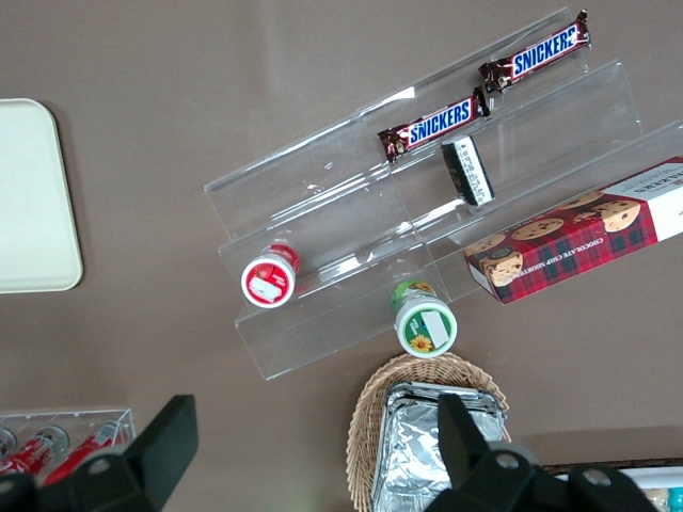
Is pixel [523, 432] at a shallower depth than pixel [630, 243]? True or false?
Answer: false
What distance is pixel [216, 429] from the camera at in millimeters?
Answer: 640
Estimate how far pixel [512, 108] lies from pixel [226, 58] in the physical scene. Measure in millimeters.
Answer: 358
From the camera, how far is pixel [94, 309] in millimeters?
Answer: 602
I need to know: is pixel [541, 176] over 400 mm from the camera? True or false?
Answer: true
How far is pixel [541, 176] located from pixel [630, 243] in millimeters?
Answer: 210
